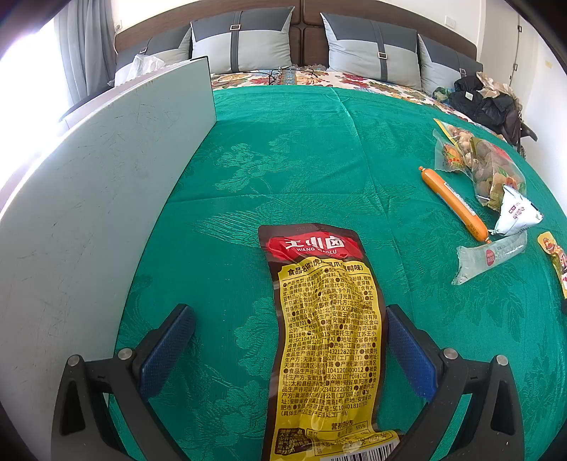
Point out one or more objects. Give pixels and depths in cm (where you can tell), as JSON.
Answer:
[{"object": "brown-and-yellow pack", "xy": [326, 337], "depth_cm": 9.7}, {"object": "orange sausage", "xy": [454, 204], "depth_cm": 15.5}, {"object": "white triangular pack", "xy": [517, 213]}, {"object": "white board wall", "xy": [89, 213]}, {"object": "clear stick pack", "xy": [489, 255]}]

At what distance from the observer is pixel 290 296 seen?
0.377 ft

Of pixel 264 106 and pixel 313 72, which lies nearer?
pixel 264 106

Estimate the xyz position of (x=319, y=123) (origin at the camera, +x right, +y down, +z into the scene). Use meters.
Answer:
(0.043, -0.155, 0.251)

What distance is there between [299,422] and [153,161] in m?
0.19

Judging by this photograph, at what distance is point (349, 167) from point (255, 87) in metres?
0.34

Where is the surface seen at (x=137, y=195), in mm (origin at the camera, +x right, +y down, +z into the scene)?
(-104, -34, 125)

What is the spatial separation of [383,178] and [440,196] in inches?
2.42

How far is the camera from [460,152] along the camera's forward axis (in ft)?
0.76

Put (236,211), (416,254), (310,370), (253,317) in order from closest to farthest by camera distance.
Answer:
(310,370), (253,317), (416,254), (236,211)

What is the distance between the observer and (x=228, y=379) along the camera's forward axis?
3.61 inches

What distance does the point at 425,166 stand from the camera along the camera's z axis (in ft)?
0.67

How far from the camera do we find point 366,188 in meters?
0.17

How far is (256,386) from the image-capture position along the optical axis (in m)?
0.09

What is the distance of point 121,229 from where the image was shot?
11.0cm

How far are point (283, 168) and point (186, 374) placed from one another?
0.576ft

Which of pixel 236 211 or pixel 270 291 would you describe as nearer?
pixel 270 291

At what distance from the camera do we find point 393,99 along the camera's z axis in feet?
1.22
